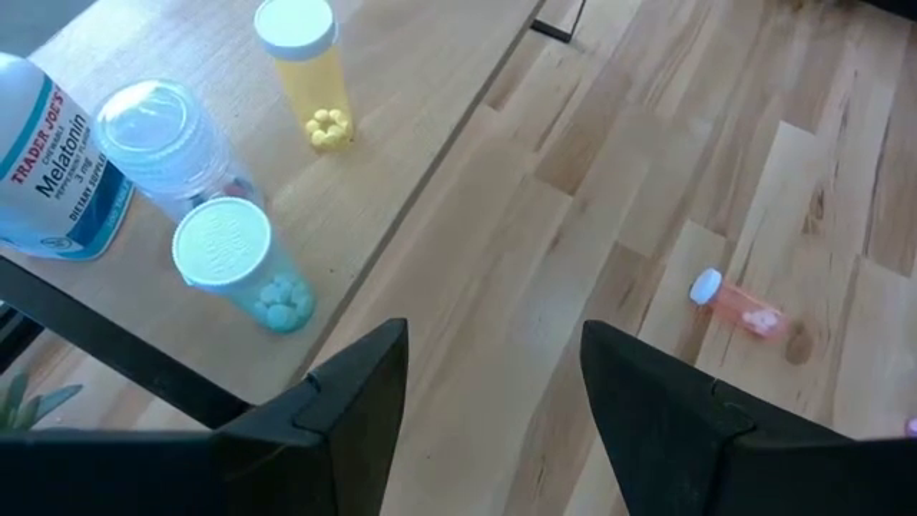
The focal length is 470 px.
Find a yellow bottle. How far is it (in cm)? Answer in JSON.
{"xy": [301, 30], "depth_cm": 15.5}
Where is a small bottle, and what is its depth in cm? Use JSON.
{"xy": [737, 307], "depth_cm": 34.6}
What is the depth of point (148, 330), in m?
0.174
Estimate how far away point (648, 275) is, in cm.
35.4
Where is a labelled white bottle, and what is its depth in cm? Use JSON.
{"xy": [65, 188], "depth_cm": 15.9}
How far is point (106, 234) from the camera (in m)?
0.181
